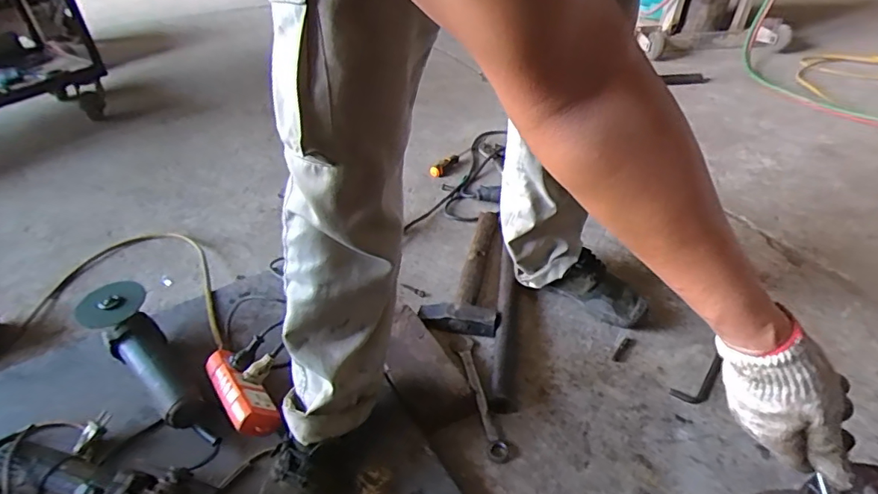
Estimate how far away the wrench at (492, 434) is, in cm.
77.8
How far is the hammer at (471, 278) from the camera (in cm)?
98.5
